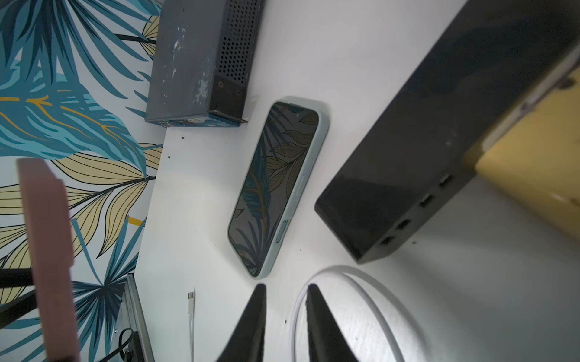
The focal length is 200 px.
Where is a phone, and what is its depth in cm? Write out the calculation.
Position in the image: (294, 130)
Opposite edges: (241, 260), (307, 100)
Size in the image = sqrt((307 - 241)**2 + (260 - 100)**2) = 173 px
True size ~ 15.5 cm
Depth = focal length * true size / size in the image = 200 * 15.5 / 173 = 17.9 cm
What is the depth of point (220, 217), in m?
0.261
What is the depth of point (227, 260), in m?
0.234
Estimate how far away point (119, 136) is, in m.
0.535
